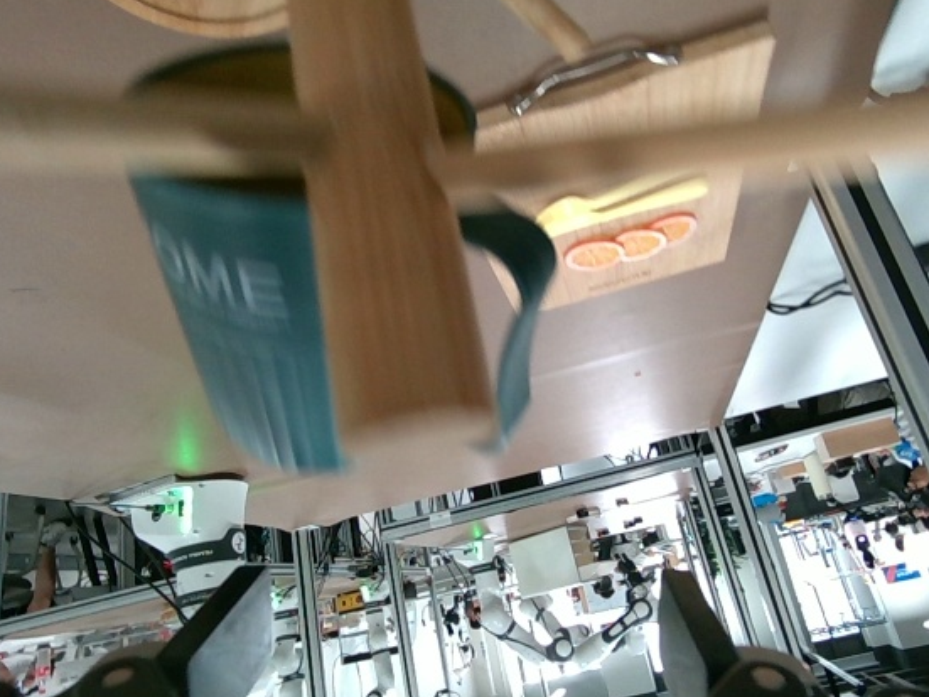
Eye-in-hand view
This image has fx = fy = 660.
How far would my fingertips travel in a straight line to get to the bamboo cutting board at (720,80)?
My estimate: 414 millimeters.
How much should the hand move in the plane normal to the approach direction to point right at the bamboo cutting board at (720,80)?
The gripper should go 158 millimeters to the right and 229 millimeters up.
